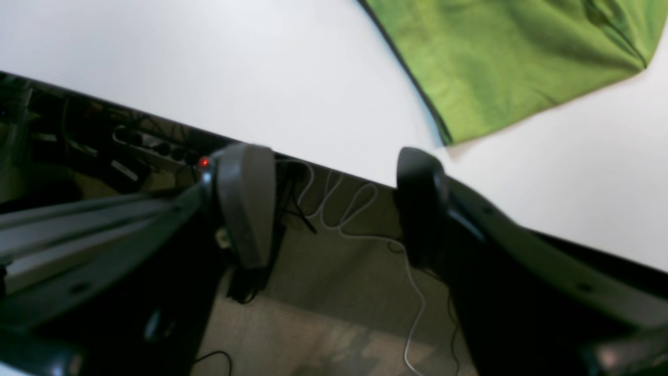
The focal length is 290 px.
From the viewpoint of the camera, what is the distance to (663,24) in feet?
0.550

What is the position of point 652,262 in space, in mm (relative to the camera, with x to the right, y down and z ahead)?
(210, 49, 185)

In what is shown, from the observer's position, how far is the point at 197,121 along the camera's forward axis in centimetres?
17.2

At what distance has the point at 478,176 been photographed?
0.178 m

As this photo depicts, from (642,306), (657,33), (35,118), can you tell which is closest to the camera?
(642,306)

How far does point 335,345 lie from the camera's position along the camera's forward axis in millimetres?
931

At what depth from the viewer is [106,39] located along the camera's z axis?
0.551 feet

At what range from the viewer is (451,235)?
8.2 cm

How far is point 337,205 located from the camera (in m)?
0.886

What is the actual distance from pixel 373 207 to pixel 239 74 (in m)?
0.752

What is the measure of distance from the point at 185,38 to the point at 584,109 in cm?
24.6

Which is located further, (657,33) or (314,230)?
(314,230)

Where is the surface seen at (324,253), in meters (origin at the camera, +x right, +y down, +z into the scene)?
(-0.030, 0.204, 0.900)

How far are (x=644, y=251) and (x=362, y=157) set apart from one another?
0.196 m

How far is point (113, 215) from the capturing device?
0.223 m

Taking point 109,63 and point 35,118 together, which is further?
point 35,118

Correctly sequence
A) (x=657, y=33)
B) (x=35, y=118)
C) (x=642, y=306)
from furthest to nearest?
(x=35, y=118) → (x=657, y=33) → (x=642, y=306)

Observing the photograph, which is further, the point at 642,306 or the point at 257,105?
the point at 257,105

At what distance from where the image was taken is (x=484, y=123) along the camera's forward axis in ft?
0.557

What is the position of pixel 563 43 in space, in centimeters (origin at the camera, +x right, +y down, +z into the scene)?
(13.5, -8.5, 16.6)

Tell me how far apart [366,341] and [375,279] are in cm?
21.4

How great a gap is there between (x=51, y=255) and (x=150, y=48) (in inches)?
5.09

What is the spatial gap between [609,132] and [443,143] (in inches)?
4.16
